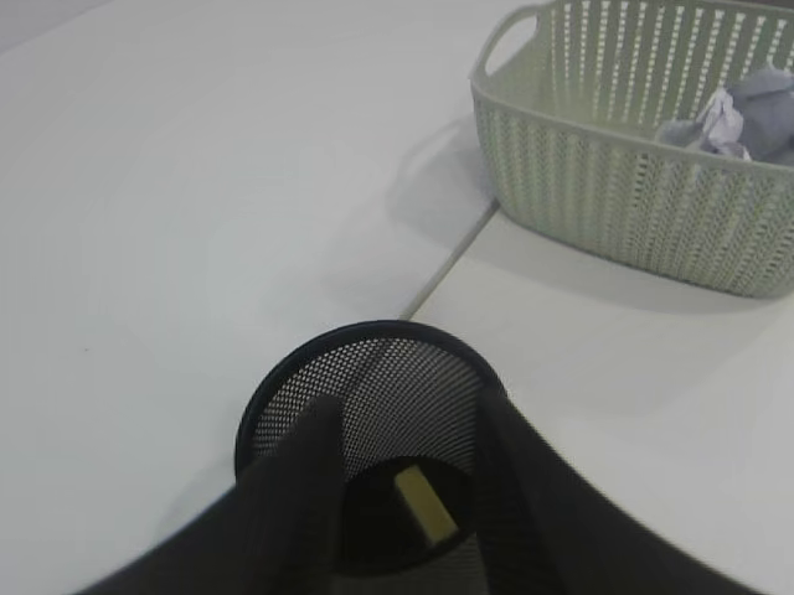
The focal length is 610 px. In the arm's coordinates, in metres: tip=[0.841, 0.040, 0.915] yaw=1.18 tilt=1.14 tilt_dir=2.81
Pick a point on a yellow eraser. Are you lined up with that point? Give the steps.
Yellow eraser: pixel (431, 515)
Spot straight below the gripper: (429, 542)
Error right in the picture: about -0.003 m
Error up in the picture: about 0.040 m
Picture right, in the arm's axes = (cos(yaw), sin(yaw)) = (cos(1.18), sin(1.18)) = (0.381, 0.925)
Picture up, in the arm's axes = (-sin(yaw), cos(yaw)) = (-0.925, 0.381)
Move = error right * picture right + error up * picture up = -0.003 * (0.381, 0.925) + 0.040 * (-0.925, 0.381) = (-0.038, 0.012) m
Goal = tip + move = (0.841, 0.040) + (-0.038, 0.012) = (0.803, 0.052) m
Length of the move = sqrt((-0.038)^2 + 0.012^2) = 0.040 m
Lined up (within 0.02 m)? 0.040 >= 0.02, so no
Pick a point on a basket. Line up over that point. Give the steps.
Basket: pixel (660, 229)
Spot straight below the gripper: (429, 542)
Error right in the picture: about 0.117 m
Error up in the picture: about 0.175 m
Picture right, in the arm's axes = (cos(yaw), sin(yaw)) = (cos(1.18), sin(1.18)) = (0.381, 0.925)
Picture up, in the arm's axes = (-sin(yaw), cos(yaw)) = (-0.925, 0.381)
Move = error right * picture right + error up * picture up = 0.117 * (0.381, 0.925) + 0.175 * (-0.925, 0.381) = (-0.117, 0.175) m
Goal = tip + move = (0.841, 0.040) + (-0.117, 0.175) = (0.724, 0.215) m
Length of the move = sqrt((-0.117)^2 + 0.175^2) = 0.211 m
Lined up before moving (within 0.02 m)? 0.211 >= 0.02, so no
